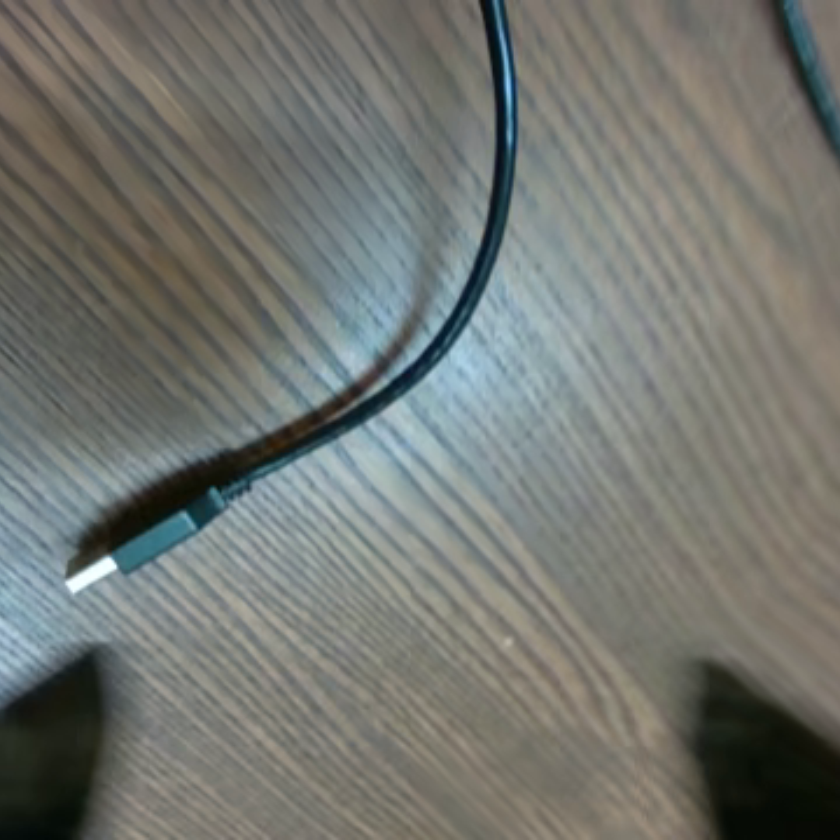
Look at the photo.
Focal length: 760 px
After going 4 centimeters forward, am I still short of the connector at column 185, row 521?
yes
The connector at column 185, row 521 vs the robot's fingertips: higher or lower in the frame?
higher
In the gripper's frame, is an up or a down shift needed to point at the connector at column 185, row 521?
down
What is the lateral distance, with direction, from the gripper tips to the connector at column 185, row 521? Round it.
left 5 centimeters
